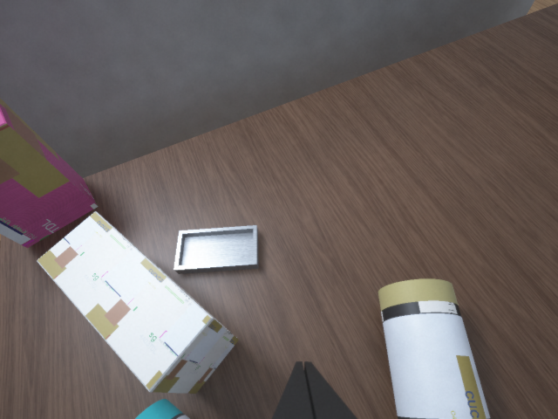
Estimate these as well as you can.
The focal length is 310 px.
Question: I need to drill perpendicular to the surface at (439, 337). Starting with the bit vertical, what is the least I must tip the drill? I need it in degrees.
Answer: 1

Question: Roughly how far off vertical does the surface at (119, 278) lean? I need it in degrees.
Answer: 90

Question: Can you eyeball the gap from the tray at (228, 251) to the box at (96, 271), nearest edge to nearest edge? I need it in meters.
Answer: 0.007

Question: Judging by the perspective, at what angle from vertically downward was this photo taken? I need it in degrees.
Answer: 31

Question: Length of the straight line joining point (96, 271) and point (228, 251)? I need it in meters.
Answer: 0.114

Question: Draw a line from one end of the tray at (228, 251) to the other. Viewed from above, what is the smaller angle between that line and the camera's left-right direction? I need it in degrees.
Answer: 2

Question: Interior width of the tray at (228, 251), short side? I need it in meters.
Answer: 0.032

